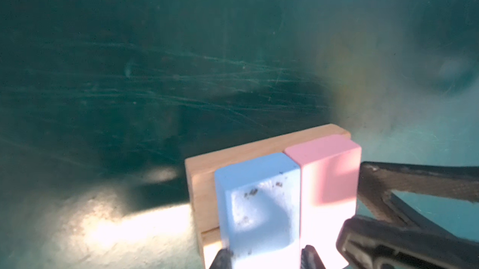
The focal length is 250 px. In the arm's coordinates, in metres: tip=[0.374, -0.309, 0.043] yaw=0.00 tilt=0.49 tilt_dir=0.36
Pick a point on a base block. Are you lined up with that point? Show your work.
Base block: pixel (204, 177)
Spot straight below the gripper: (260, 256)
Gap right in the picture ~ -0.015 m
Gap up in the picture ~ 0.027 m
Picture right, in the arm's axes = (cos(yaw), sin(yaw)) = (cos(0.00), sin(0.00)) = (1.000, 0.000)
Picture up, in the arm's axes = (-sin(yaw), cos(yaw)) = (0.000, 1.000)
Move = gap right * picture right + gap up * picture up = -0.015 * (1.000, 0.000) + 0.027 * (0.000, 1.000) = (-0.015, 0.027) m
Goal = tip + move = (0.374, -0.309) + (-0.015, 0.027) = (0.359, -0.282) m
Length of the move = sqrt((-0.015)**2 + 0.027**2) = 0.031 m
Lined up (within 0.02 m)? 0.031 >= 0.02, so no
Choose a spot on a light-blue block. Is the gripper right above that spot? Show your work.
Light-blue block: pixel (256, 200)
Spot straight below the gripper: (260, 256)
Gap right in the picture ~ -0.002 m
Gap up in the picture ~ 0.023 m
Picture right, in the arm's axes = (cos(yaw), sin(yaw)) = (cos(0.00), sin(0.00)) = (1.000, 0.000)
Picture up, in the arm's axes = (-sin(yaw), cos(yaw)) = (0.000, 1.000)
Move = gap right * picture right + gap up * picture up = -0.002 * (1.000, 0.000) + 0.023 * (0.000, 1.000) = (-0.002, 0.023) m
Goal = tip + move = (0.374, -0.309) + (-0.002, 0.023) = (0.372, -0.286) m
Length of the move = sqrt((-0.002)**2 + 0.023**2) = 0.023 m
Lined up (within 0.02 m)? 0.023 >= 0.02, so no
